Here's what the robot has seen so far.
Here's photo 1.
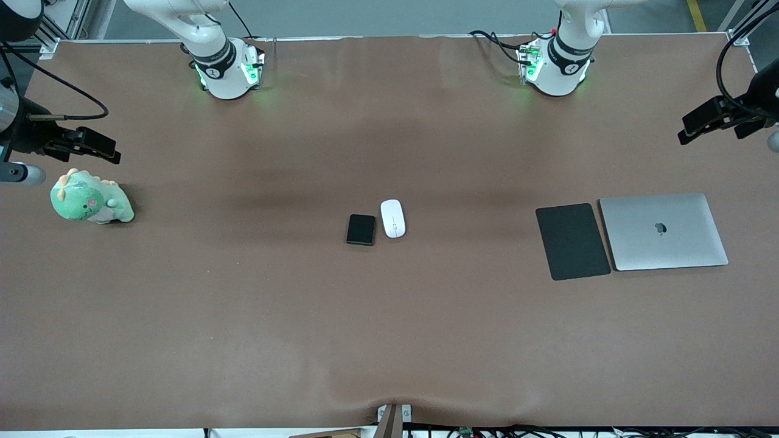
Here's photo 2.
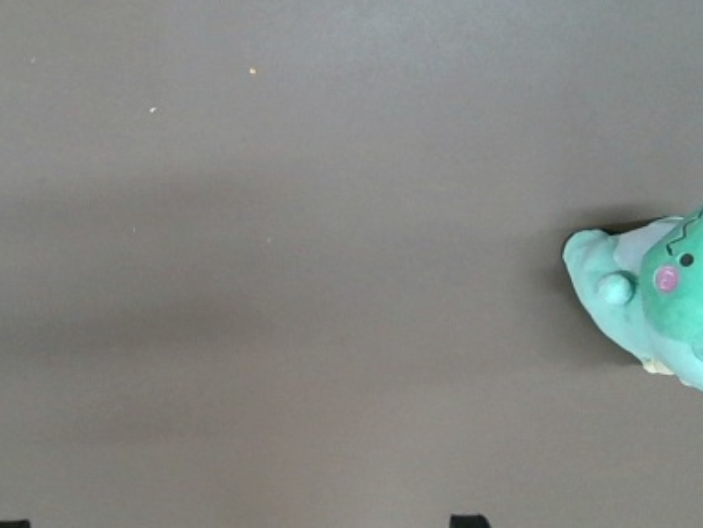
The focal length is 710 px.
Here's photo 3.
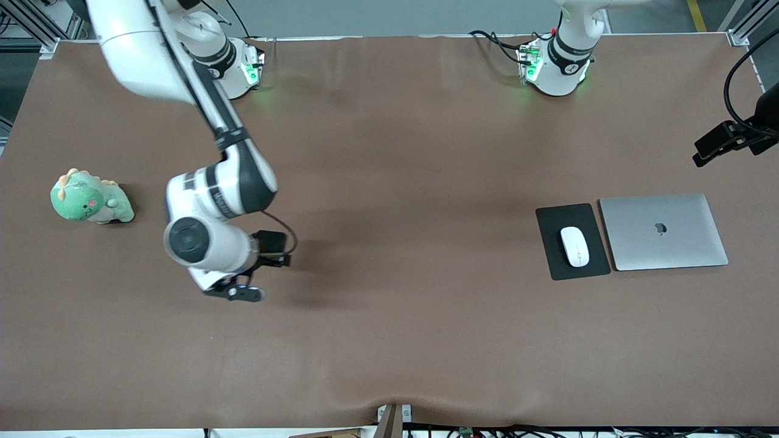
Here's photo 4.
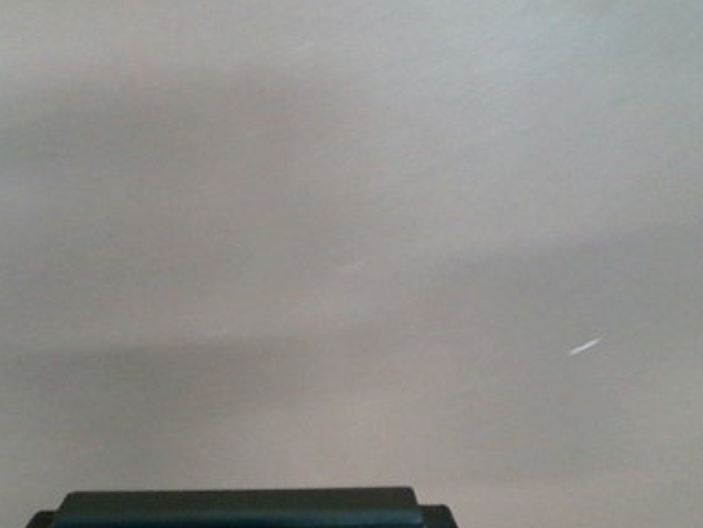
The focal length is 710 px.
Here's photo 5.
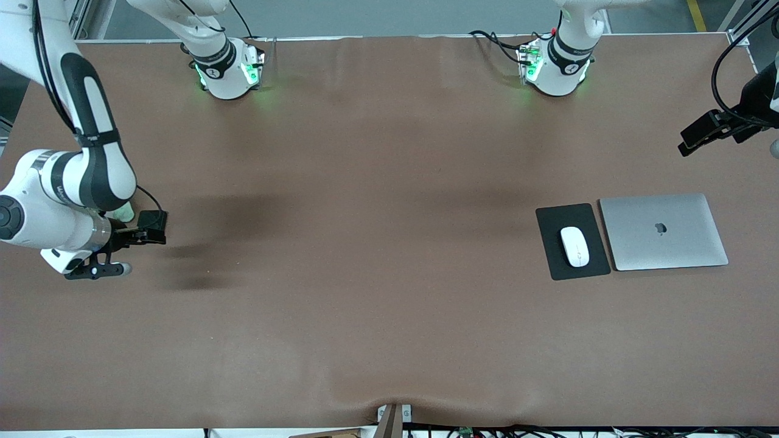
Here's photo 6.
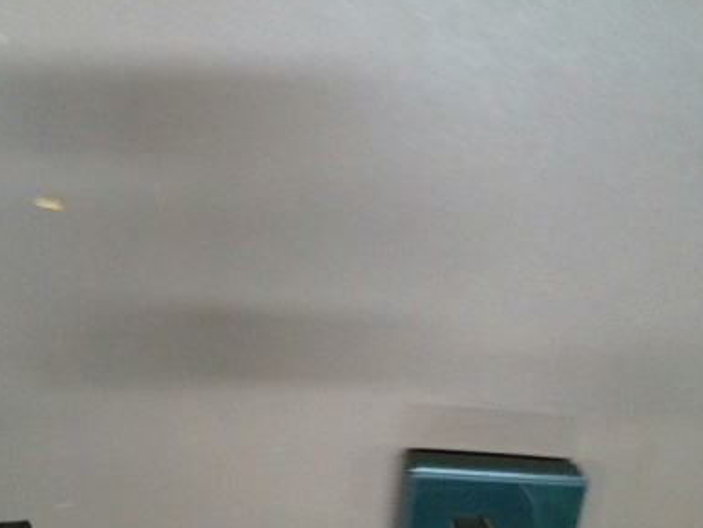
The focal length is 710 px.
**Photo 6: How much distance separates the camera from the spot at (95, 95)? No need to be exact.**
10 inches.

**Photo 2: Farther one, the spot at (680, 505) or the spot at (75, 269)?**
The spot at (680, 505).

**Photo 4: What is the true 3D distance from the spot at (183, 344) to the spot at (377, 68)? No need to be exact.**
5 inches.

